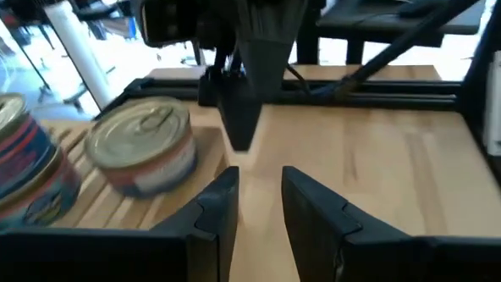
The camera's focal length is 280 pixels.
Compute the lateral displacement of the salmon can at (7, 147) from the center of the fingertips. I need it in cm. I'd say 15.0 centimetres left.
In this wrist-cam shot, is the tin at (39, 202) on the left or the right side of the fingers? Pretty sure it's left.
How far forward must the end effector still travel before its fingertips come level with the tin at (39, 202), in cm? Estimated 6.4 centimetres.
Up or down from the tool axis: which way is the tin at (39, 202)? Go down.
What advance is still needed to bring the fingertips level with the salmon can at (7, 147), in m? Around 0.058 metres to go.
